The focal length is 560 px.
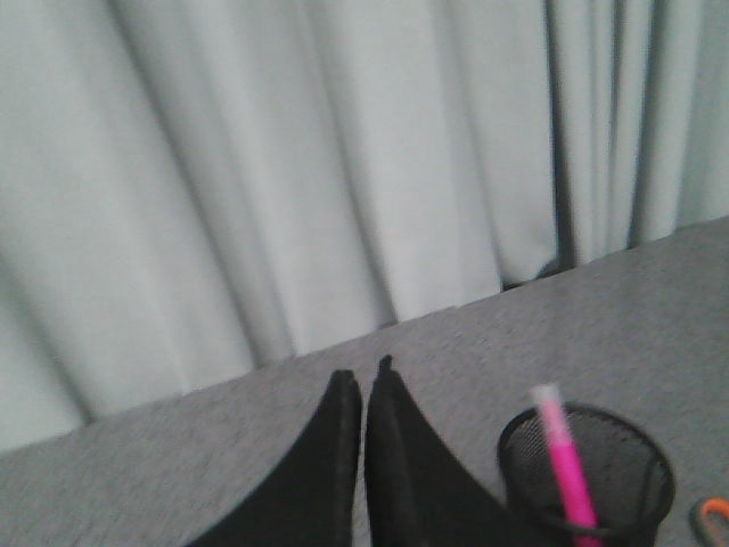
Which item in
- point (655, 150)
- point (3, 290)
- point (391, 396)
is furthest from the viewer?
point (655, 150)

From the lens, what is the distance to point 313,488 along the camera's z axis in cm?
7.1

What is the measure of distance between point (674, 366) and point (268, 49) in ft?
1.42

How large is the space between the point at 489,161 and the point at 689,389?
0.28 meters

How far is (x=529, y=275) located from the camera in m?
0.69

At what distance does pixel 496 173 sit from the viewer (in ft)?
1.97

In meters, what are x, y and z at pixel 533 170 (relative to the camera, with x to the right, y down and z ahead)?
(0.183, -0.087, 0.611)

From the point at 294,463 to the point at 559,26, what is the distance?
1.830 ft

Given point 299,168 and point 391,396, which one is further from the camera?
point 299,168

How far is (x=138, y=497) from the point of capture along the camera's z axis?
44.0cm

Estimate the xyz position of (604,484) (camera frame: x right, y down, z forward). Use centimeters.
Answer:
(14.0, 13.7, 33.3)

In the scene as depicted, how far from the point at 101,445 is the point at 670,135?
2.167 feet

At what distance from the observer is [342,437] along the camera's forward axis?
0.278 feet

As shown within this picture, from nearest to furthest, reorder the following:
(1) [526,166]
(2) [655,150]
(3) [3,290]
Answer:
1. (3) [3,290]
2. (1) [526,166]
3. (2) [655,150]

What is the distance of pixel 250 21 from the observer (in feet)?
1.33

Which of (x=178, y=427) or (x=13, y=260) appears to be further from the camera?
(x=178, y=427)

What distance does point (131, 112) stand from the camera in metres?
0.40

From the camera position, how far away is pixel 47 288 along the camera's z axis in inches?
18.62

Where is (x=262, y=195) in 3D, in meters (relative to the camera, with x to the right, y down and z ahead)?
(-0.085, -0.046, 0.466)

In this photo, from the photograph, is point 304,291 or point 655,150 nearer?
point 304,291

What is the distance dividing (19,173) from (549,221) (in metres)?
0.53

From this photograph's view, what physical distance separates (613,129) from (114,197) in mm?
503

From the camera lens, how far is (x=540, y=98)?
570 mm
